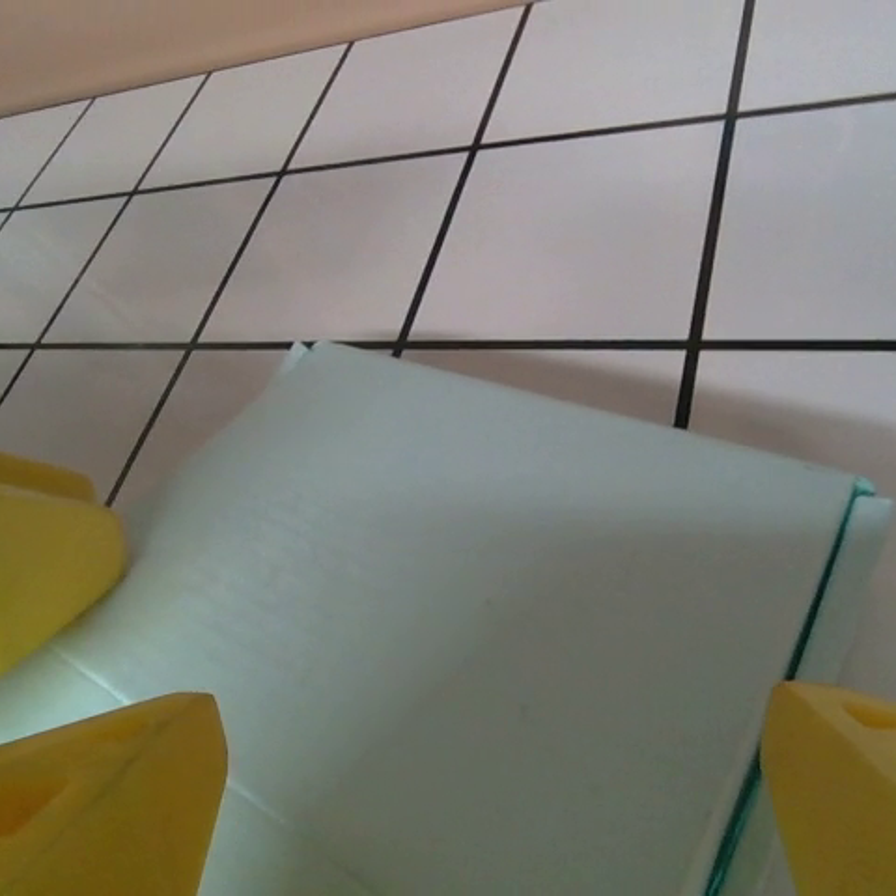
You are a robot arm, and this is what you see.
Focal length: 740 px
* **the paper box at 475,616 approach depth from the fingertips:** 3.6 cm
